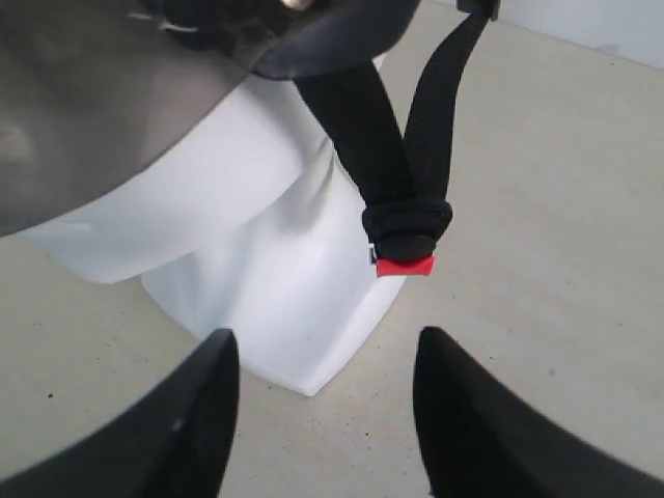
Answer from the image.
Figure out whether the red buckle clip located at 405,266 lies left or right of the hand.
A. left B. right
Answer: B
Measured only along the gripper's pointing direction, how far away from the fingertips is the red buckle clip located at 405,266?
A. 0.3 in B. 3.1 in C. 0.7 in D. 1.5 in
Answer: B
